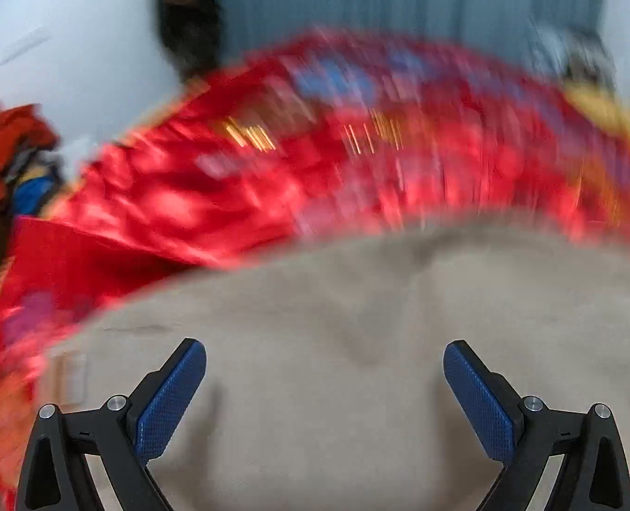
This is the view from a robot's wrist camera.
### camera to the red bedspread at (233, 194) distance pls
22.0 cm

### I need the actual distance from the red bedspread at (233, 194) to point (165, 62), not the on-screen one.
214.9 cm

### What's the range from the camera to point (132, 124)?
149.0 cm

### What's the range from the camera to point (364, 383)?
12.9 cm

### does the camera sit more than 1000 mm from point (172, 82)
yes

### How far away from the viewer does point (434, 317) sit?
14.7 cm

